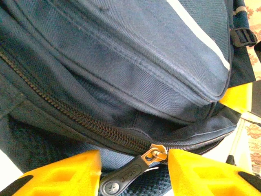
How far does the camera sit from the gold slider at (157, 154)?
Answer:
9.2 cm
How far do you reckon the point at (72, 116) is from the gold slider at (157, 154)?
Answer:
5.2 cm
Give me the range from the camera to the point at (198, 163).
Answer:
7.2 cm
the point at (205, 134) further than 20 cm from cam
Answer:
no
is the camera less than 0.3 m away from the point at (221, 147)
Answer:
no
